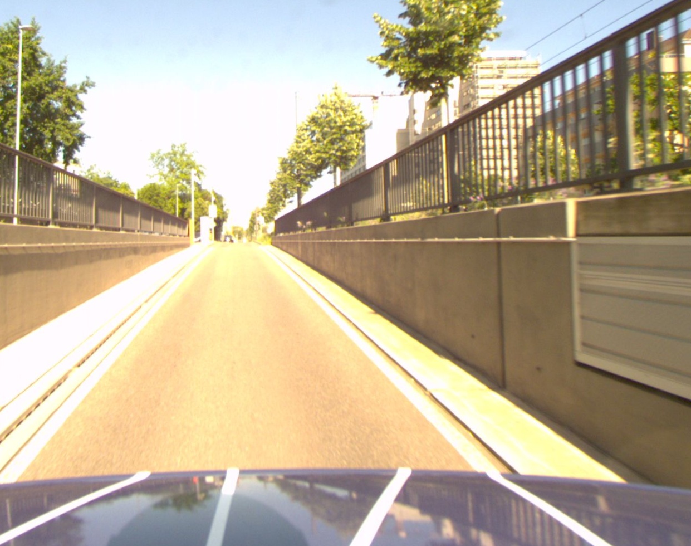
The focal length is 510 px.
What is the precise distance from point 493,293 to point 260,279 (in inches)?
347

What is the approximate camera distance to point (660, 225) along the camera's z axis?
3.02 meters

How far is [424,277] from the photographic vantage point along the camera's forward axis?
6.20 meters

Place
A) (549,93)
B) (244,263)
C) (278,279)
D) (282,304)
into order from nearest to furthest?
(549,93), (282,304), (278,279), (244,263)

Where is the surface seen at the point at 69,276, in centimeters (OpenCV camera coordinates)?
(-445, 9, 750)

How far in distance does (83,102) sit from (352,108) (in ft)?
78.9

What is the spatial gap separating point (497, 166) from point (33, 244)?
5601 millimetres

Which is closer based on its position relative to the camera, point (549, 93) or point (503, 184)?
point (549, 93)

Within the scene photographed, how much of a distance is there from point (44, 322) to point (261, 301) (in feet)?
13.1

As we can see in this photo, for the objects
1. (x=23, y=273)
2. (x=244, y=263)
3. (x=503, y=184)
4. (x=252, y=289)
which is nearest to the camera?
(x=503, y=184)

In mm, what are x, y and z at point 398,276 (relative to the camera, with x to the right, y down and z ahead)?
(618, 30, 7113)

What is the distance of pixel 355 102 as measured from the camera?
18579 millimetres

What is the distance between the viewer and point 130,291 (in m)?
10.6

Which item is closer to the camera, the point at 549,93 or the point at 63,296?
the point at 549,93

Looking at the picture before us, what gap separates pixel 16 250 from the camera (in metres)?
5.51

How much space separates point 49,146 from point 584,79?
36.4 metres

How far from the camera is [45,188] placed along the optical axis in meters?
6.95

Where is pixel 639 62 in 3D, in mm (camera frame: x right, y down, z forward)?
(27552, -20746, 54735)

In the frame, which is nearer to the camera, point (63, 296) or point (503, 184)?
point (503, 184)

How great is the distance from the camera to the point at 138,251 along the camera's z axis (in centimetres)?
1301

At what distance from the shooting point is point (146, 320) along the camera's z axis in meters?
7.76

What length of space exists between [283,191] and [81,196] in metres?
29.6

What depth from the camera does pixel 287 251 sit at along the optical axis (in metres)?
21.8
